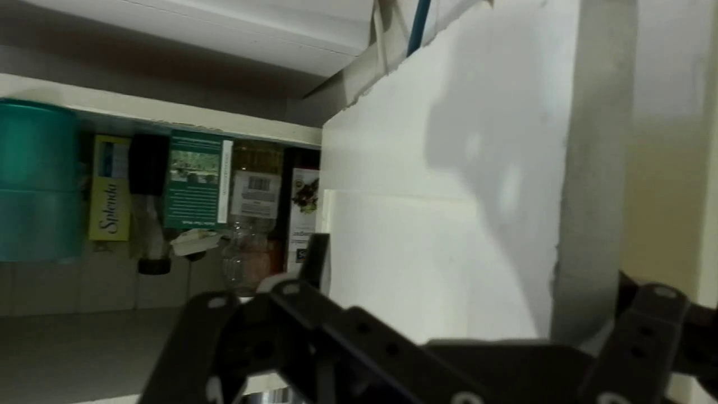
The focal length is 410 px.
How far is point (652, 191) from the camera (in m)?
0.231
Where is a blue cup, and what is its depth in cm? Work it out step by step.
Position in the image: (36, 185)
Endpoints: (42, 104), (42, 261)
Size in pixels = 261 - 104 = 157 px
Physical size ~ 14.2 cm
Depth = focal length * physical size / size in pixels = 410 * 14.2 / 157 = 37.1 cm
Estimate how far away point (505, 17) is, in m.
0.139
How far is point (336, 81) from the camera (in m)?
0.574
